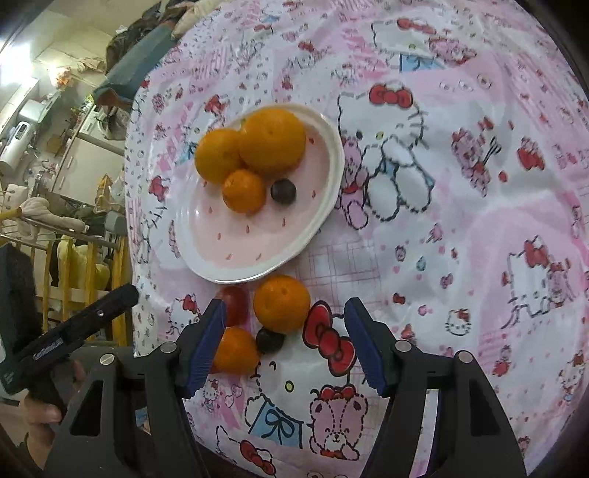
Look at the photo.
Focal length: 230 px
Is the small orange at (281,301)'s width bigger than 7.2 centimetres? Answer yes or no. No
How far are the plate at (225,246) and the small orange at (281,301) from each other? ~9.8 centimetres
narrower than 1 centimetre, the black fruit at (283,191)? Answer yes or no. No
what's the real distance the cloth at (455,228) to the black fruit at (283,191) ~14.3 centimetres
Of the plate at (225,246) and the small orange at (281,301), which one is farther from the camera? The plate
